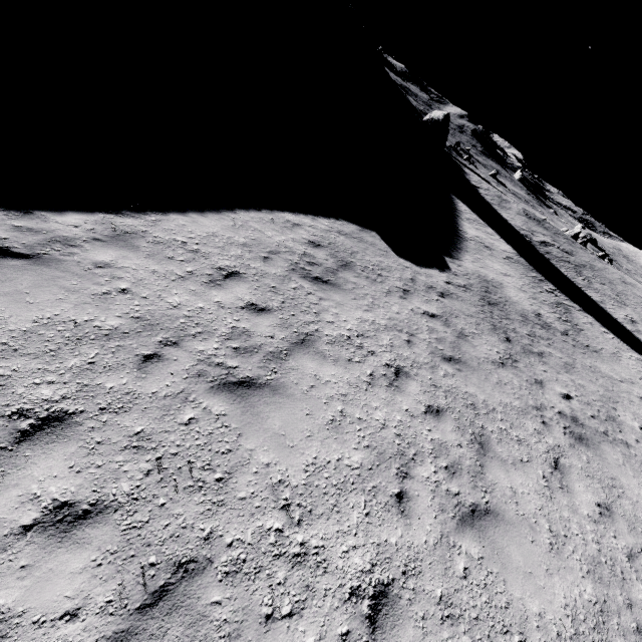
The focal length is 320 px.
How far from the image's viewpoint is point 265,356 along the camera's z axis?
555cm

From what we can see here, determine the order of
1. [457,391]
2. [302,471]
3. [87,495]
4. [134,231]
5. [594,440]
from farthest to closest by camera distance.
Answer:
[594,440] > [457,391] > [134,231] > [302,471] > [87,495]

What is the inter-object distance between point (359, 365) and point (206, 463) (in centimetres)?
350

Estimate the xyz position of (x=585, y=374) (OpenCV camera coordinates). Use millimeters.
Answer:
(10621, 2156, 12898)

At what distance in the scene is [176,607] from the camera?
290 cm

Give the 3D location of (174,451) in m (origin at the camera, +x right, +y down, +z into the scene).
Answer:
(-1.76, 1.56, 3.84)

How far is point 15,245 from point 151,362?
3.02 meters

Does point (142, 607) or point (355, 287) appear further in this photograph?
point (355, 287)

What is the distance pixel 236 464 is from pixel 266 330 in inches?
103

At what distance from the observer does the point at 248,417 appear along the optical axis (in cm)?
455

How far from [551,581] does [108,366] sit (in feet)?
23.0

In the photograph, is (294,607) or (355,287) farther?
(355,287)

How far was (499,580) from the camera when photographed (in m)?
4.37

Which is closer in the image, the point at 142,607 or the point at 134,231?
the point at 142,607

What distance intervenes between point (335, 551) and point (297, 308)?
14.6 ft

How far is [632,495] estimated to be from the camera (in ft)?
24.9

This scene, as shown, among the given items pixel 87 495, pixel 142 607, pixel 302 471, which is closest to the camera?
pixel 142 607

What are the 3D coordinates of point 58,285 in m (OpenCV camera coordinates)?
(-3.94, -0.53, 4.82)

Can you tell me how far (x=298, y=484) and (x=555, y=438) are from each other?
7180mm

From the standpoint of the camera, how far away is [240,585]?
126 inches

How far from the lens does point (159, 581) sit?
2994 mm

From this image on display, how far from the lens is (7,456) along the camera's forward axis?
3.18 meters

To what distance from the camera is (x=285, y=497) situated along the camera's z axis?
3.95 m
